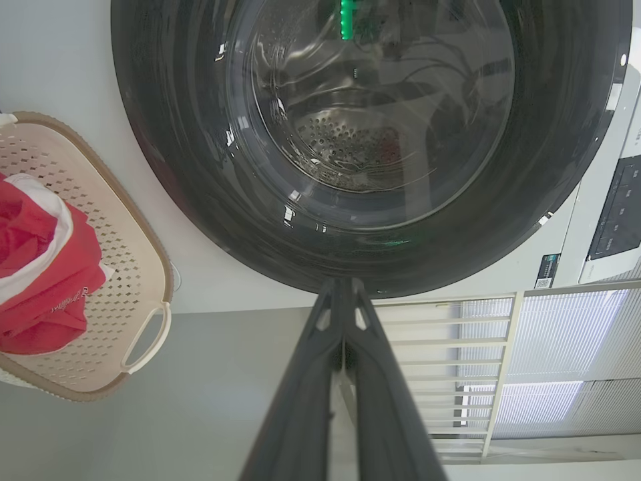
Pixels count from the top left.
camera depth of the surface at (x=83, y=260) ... 0.310 meters
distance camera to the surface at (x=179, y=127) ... 0.339 meters
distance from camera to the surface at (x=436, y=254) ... 0.387 meters
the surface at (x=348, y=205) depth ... 0.437 meters
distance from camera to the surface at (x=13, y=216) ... 0.288 meters
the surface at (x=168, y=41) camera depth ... 0.298 meters
